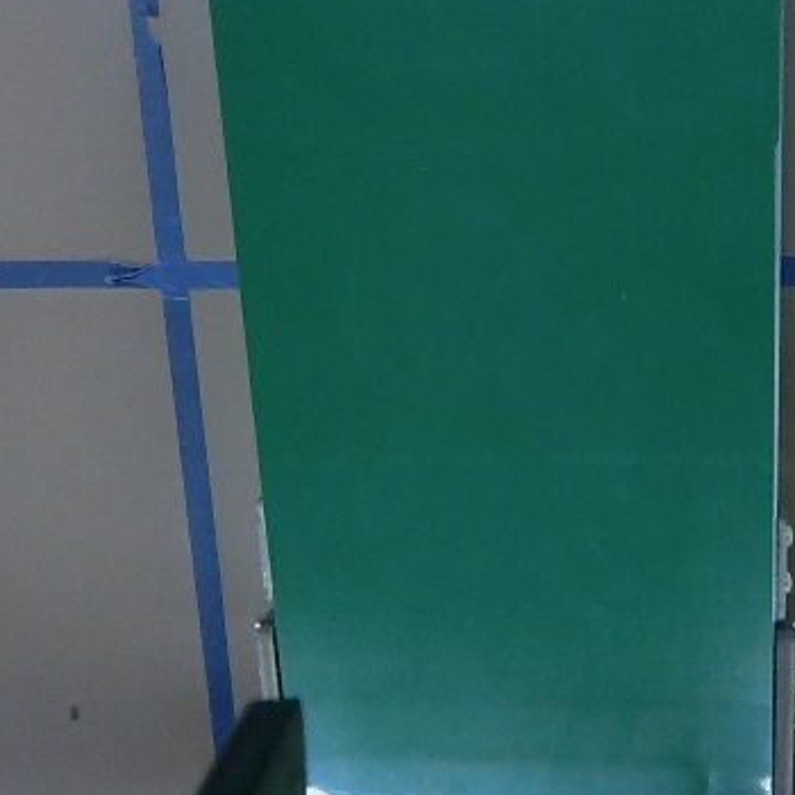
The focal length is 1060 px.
<question>Say the green tray located at (498, 5) slides left. Does it end up farther from the gripper? (Y/N)</question>
<answer>Y</answer>
<question>Would advancing the gripper 0.083 m along its pointing direction carry the fingertips beyond the point level with the green tray located at (498, 5)? (Y/N)</question>
<answer>N</answer>
